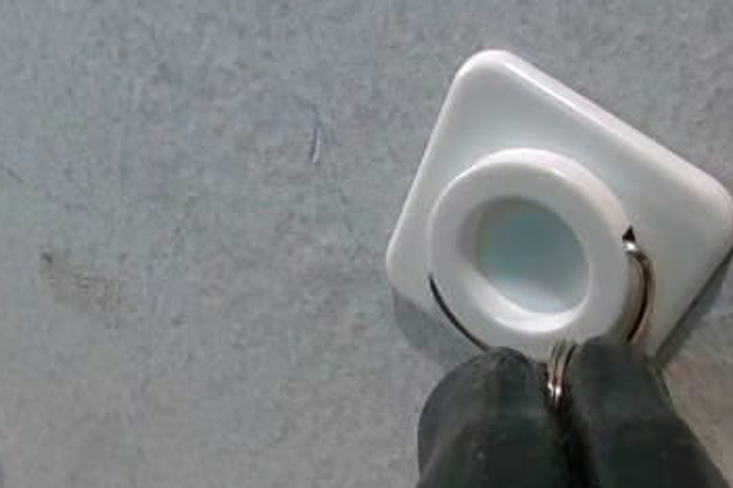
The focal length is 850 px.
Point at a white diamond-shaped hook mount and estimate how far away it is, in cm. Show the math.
Pixel: (552, 226)
Edge pixels: (424, 153), (683, 314)
Size in pixels = √((683 − 424)² + (314 − 153)²) = 305 px
Physical size ≈ 4.1 cm
Depth = focal length × physical size ÷ size in pixels = 850 × 4.1 ÷ 305 = 11.4 cm
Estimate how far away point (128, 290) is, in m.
0.170
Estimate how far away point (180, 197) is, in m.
0.150
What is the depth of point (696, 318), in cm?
11.0
